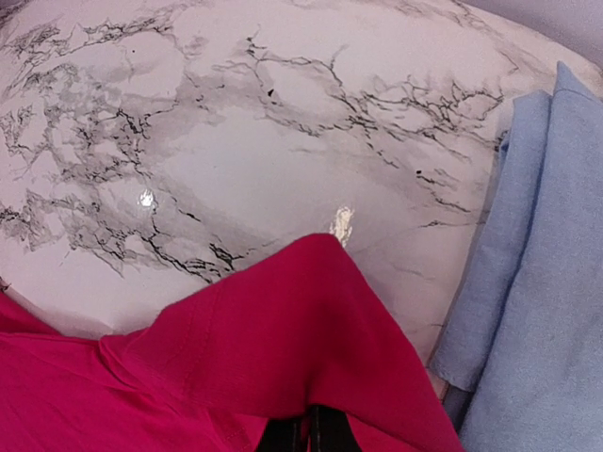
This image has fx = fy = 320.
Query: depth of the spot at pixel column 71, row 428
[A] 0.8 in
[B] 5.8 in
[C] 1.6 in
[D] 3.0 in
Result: [B]
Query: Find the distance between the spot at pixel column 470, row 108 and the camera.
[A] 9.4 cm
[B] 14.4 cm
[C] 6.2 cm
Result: [B]
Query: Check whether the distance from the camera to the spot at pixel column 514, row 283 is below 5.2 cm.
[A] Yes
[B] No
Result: [B]
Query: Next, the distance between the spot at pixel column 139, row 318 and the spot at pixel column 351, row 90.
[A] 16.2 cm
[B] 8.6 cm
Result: [A]
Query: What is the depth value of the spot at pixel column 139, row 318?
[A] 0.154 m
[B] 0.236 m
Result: [A]
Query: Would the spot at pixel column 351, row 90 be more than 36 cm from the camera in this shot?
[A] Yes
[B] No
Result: [B]
